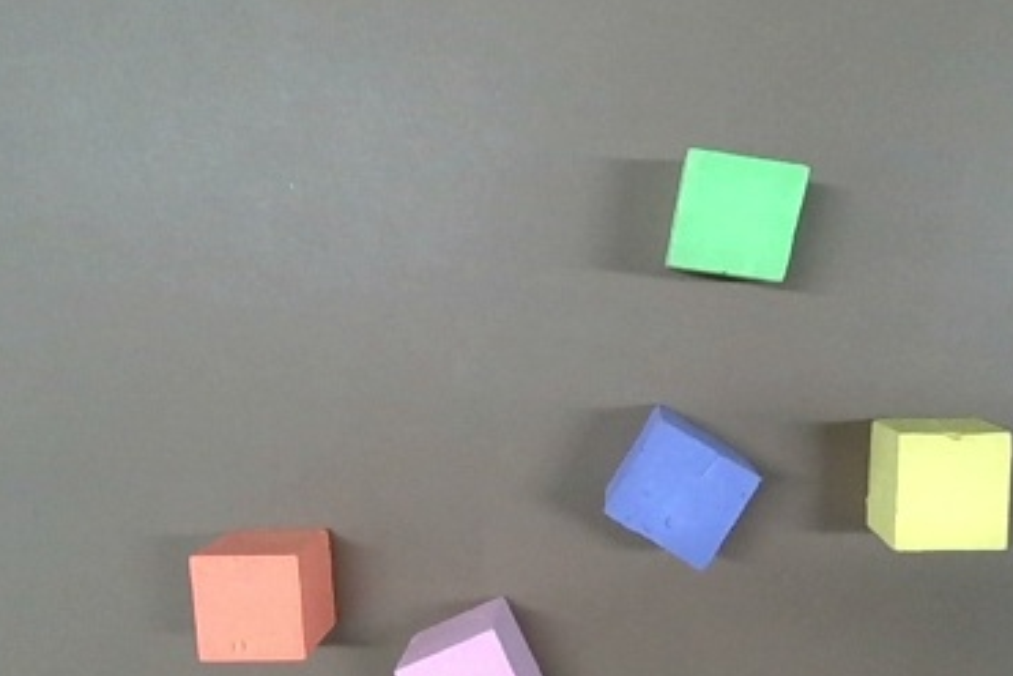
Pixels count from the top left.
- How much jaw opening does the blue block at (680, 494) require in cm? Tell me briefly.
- Probably around 6.5 cm.
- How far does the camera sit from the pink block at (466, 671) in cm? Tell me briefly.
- Somewhere near 57.1 cm.
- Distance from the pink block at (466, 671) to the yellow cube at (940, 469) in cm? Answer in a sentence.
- I'd say 27.2 cm.
